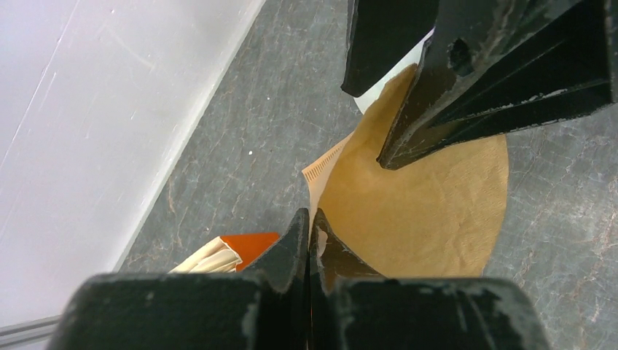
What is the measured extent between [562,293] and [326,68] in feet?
1.365

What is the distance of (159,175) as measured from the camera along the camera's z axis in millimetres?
635

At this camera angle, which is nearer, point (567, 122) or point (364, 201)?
point (364, 201)

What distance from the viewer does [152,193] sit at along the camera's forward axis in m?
0.641

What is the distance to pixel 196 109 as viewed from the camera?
0.615 metres

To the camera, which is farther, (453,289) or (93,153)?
(93,153)

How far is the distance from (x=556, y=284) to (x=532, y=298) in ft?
0.091

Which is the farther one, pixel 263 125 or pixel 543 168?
pixel 263 125

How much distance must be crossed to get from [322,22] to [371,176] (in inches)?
17.57

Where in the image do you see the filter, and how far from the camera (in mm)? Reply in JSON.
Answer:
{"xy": [430, 197], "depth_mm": 139}

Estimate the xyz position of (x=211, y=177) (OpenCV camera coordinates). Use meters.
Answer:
(-0.187, 0.003, 0.576)

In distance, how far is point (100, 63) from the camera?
1.541 feet

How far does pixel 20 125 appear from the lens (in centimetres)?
43.9

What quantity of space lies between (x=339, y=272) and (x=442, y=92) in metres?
0.055

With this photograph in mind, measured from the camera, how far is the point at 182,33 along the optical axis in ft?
1.742

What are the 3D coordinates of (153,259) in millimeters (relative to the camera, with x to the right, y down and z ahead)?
(-315, 165, 615)

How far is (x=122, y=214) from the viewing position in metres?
0.632

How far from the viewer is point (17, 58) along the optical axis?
1.318 feet
